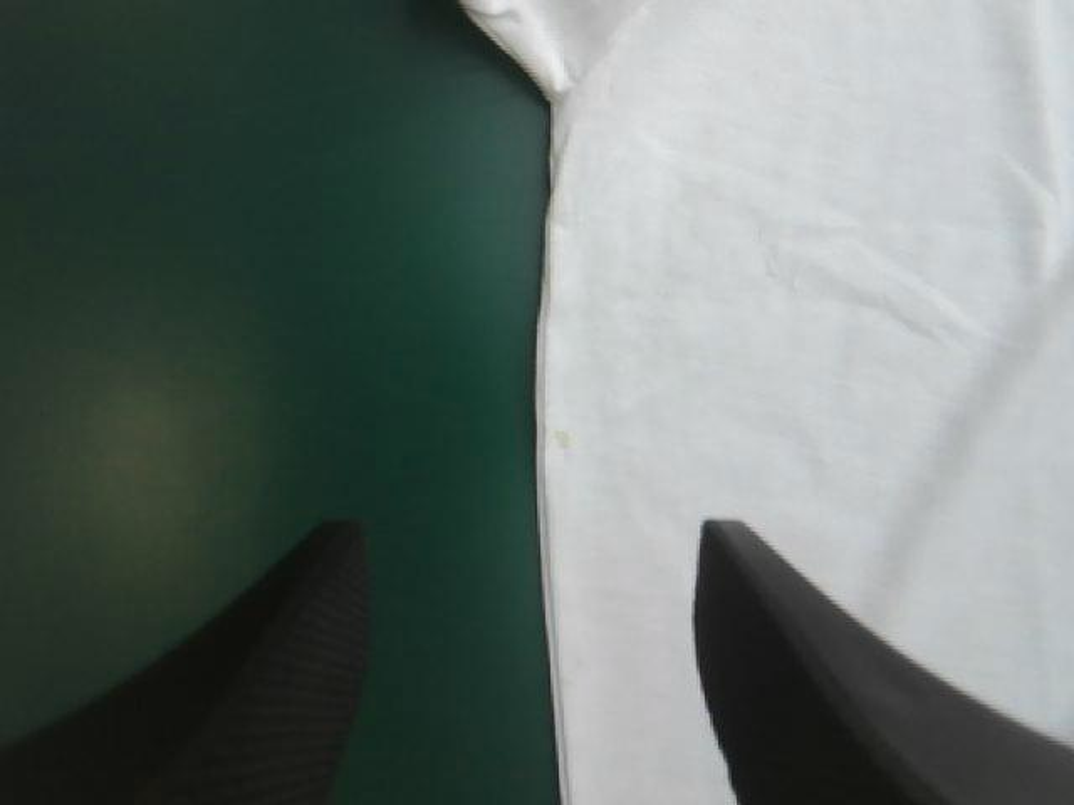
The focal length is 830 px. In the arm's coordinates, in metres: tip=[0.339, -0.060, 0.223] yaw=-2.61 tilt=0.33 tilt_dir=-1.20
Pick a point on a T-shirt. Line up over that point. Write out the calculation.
T-shirt: at (808, 336)
Where the gripper would land: (510, 443)
Offset right in the picture ≈ 0.097 m
Offset up in the picture ≈ 0.032 m
Picture right, in the arm's axes = (cos(yaw), sin(yaw)) = (cos(-2.61), sin(-2.61)) = (-0.862, -0.507)
Picture up, in the arm's axes = (-sin(yaw), cos(yaw)) = (0.507, -0.862)
Move = offset right × picture right + offset up × picture up = 0.097 × (-0.862, -0.507) + 0.032 × (0.507, -0.862) = (-0.067, -0.077) m
Goal = tip + move = (0.339, -0.060) + (-0.067, -0.077) = (0.272, -0.137) m
Distance to move = √((-0.067)² + (-0.077)²) = 0.102 m
Lined up before moving (within 0.02 m)? 0.102 ≥ 0.02, so no
